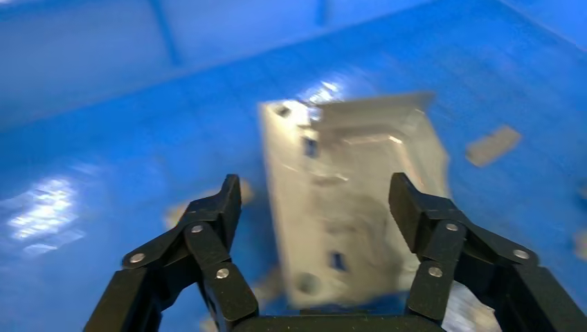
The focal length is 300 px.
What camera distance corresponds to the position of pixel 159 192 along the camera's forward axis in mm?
199

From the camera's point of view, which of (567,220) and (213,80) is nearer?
(567,220)

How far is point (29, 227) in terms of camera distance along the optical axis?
18.5 centimetres

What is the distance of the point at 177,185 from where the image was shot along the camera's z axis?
0.202 m

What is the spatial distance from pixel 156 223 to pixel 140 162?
5.2cm

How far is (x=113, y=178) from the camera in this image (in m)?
0.205

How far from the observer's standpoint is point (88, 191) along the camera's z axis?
199 millimetres

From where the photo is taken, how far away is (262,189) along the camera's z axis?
201 millimetres

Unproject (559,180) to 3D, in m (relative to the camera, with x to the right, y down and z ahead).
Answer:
(0.187, 0.007, 0.210)

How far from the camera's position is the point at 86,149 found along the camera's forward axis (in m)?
0.218

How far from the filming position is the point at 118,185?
0.661 ft

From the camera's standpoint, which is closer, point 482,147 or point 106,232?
point 106,232

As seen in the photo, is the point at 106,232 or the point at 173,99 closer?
the point at 106,232

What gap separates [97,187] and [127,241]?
49 millimetres

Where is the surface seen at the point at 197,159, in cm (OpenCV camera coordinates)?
(-6.9, -0.7, 21.4)

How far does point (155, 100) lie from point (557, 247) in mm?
301

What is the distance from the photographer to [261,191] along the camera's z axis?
200 mm

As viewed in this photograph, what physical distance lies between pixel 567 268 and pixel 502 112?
0.126 metres

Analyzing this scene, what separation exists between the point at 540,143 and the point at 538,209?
2.43 inches

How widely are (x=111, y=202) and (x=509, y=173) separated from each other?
10.75 inches

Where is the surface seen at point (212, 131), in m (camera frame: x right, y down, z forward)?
(-0.062, -0.029, 0.228)
